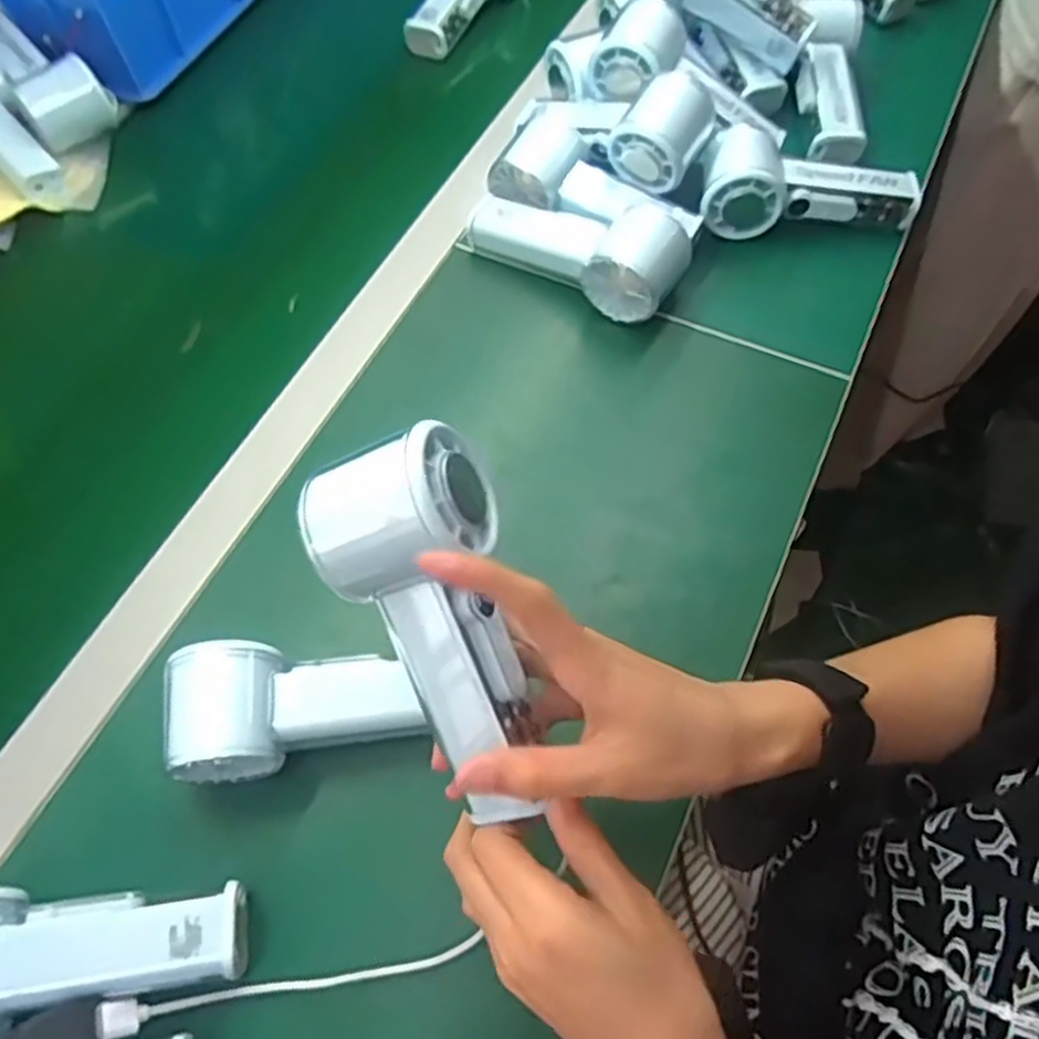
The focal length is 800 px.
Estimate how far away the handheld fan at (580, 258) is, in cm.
55.4
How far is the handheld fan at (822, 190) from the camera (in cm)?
57.8
